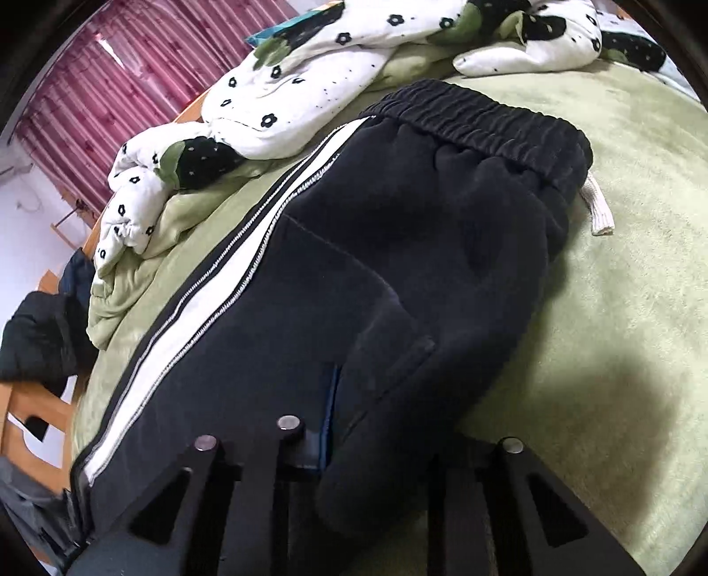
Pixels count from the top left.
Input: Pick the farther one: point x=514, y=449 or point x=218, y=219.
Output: point x=218, y=219
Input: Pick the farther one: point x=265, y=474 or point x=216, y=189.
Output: point x=216, y=189
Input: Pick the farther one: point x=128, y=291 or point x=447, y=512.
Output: point x=128, y=291
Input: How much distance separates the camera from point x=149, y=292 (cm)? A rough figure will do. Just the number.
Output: 44
